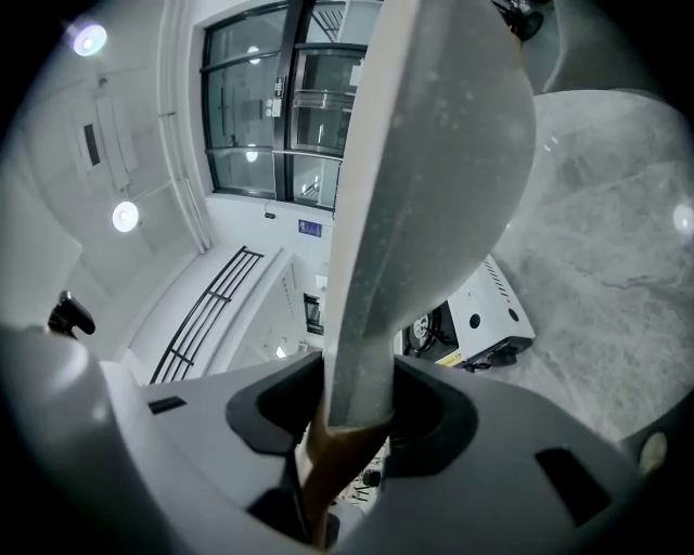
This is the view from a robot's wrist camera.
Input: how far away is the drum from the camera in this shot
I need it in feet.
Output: Not in frame.
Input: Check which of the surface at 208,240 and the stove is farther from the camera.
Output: The surface at 208,240.
